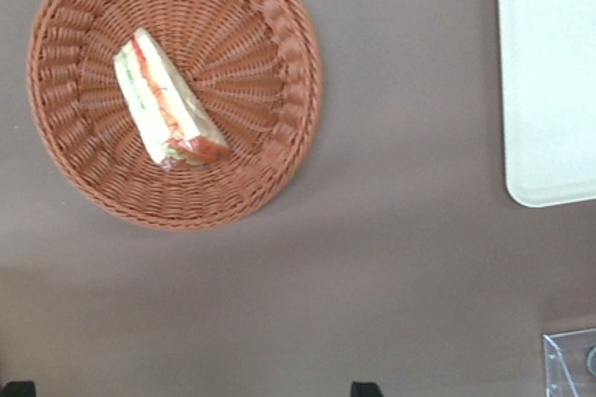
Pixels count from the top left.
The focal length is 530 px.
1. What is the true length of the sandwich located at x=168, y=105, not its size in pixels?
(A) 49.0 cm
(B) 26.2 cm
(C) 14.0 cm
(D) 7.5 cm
C
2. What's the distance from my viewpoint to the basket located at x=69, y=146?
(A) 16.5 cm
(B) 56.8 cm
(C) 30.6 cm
B
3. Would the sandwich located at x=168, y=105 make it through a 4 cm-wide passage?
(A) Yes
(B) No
B
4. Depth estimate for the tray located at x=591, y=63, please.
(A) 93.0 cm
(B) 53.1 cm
B
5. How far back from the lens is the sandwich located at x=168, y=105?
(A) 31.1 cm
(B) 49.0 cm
B
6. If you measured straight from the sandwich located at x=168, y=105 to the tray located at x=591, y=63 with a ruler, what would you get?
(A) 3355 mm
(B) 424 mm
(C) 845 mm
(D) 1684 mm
B
